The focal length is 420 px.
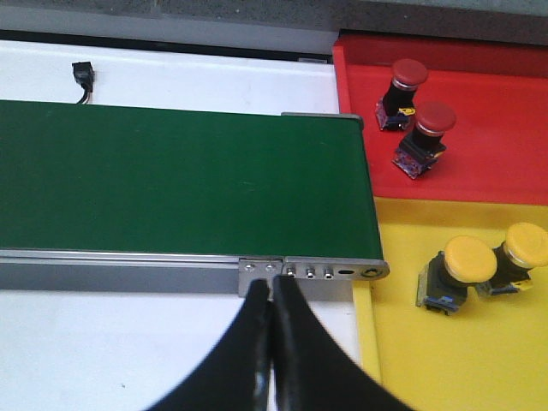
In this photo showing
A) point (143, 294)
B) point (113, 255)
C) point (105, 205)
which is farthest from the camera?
point (143, 294)

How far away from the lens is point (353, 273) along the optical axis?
323 millimetres

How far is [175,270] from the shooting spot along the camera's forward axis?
325mm

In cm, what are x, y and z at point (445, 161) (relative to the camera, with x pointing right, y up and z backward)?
(19.5, 3.8, -47.3)

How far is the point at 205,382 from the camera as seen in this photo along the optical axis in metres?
0.07

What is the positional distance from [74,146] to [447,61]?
1.512ft

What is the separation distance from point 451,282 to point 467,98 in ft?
1.01

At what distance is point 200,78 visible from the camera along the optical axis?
529 mm

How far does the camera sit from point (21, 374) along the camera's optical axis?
0.32m

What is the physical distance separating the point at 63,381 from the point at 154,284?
9.4cm

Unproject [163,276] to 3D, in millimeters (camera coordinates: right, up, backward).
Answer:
(-86, -64, -336)

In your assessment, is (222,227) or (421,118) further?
(421,118)

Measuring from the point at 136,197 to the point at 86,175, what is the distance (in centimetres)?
4.6

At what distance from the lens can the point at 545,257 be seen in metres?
0.32

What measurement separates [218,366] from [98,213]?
0.928ft

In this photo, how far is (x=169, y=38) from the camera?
0.55 m

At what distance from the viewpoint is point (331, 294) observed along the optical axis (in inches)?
14.50

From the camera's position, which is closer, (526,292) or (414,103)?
(526,292)

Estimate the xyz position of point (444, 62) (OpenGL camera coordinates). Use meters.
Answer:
(0.227, 0.174, -0.556)

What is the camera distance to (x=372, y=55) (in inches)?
21.64

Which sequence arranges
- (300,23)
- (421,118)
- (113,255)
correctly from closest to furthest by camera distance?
(113,255) → (421,118) → (300,23)

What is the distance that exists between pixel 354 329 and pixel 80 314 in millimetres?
228
